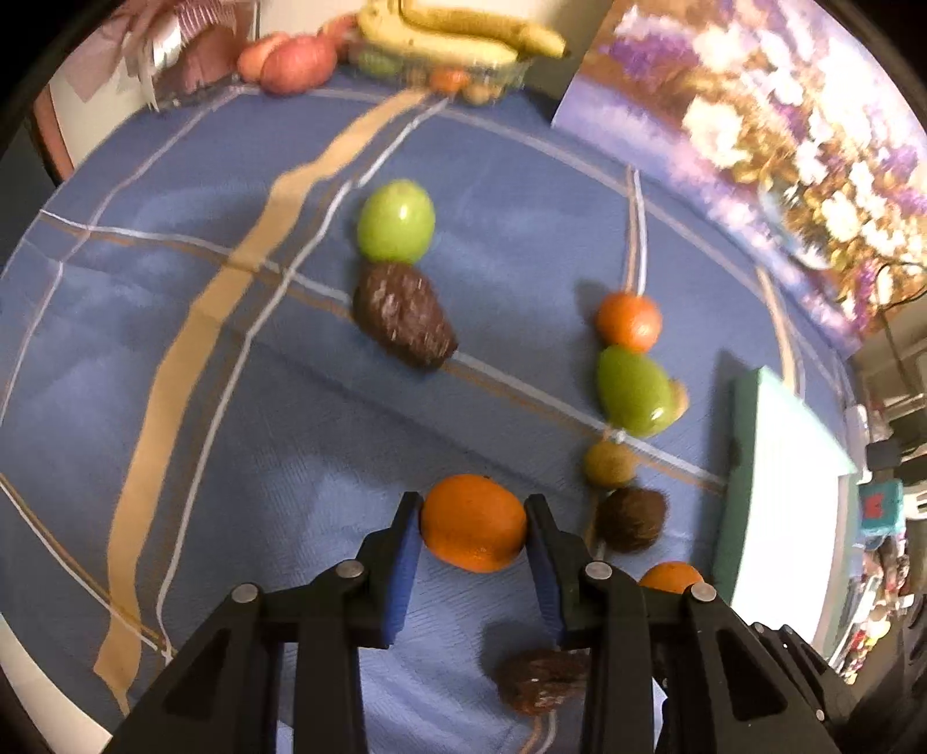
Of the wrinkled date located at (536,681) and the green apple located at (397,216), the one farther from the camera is the green apple.
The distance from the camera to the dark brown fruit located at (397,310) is 6 in.
